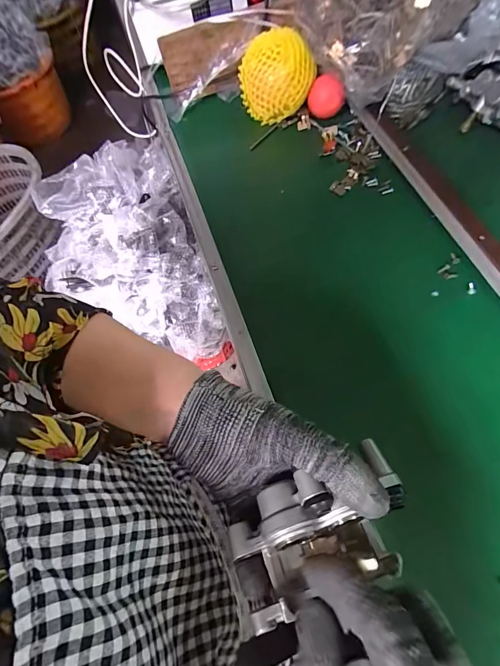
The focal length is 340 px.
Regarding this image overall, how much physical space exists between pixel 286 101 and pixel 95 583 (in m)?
0.540

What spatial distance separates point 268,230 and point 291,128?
147mm

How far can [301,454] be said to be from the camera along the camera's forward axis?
0.597 ft

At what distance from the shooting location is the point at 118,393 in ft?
0.770

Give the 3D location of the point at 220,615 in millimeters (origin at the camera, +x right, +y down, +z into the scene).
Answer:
(-20, 192, 234)

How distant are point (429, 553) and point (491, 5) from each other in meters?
0.579

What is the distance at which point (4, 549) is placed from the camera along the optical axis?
140 mm

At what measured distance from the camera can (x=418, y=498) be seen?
320 mm

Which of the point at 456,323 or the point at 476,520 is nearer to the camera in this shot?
the point at 476,520

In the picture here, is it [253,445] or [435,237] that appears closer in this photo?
[253,445]

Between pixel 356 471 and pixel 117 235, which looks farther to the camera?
pixel 117 235

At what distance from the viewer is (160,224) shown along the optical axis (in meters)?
0.703

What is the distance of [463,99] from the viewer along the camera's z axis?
0.471m

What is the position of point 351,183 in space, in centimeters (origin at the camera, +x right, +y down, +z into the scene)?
(13.0, -19.1, 44.0)

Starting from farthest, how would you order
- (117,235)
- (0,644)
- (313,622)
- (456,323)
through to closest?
(117,235) → (456,323) → (313,622) → (0,644)

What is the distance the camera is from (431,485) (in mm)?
322

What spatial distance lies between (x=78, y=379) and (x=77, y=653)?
0.492 ft

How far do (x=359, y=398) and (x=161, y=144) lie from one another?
0.662m

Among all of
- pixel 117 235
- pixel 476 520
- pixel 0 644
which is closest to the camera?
pixel 0 644

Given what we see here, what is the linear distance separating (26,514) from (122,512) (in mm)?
52

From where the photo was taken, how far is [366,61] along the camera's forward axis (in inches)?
16.78

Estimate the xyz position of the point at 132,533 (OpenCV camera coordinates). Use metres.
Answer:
(-0.066, 0.113, 0.194)

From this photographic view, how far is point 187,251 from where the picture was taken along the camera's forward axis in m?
0.744
